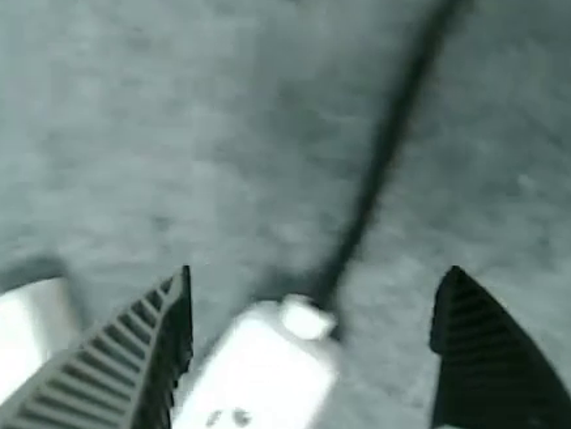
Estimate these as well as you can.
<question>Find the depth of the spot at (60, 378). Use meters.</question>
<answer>0.09 metres.</answer>
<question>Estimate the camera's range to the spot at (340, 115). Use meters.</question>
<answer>0.16 metres.</answer>
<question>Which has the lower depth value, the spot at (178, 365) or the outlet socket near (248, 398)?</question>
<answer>The spot at (178, 365).</answer>
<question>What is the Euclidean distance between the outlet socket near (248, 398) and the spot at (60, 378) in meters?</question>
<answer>0.08 metres.</answer>
